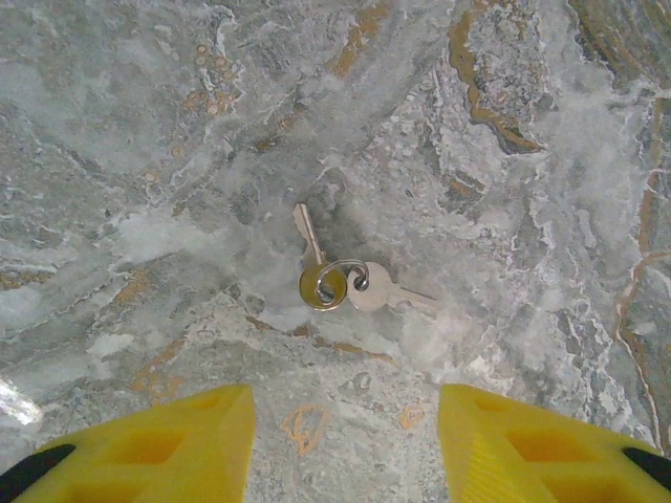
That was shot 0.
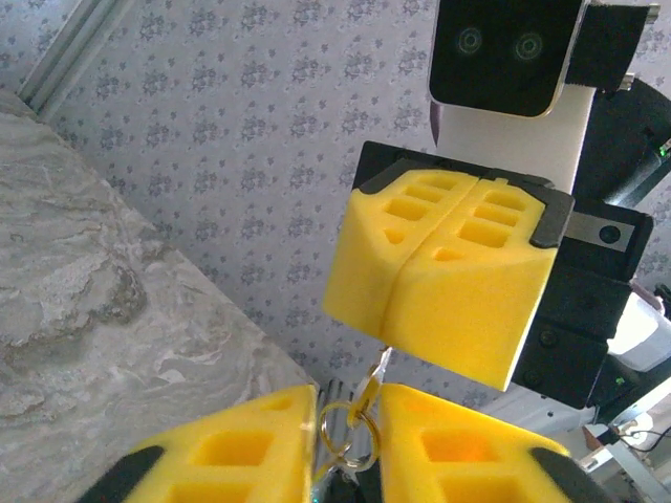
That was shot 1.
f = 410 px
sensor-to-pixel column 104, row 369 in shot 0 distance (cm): 11.5
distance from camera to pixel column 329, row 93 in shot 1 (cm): 67.8
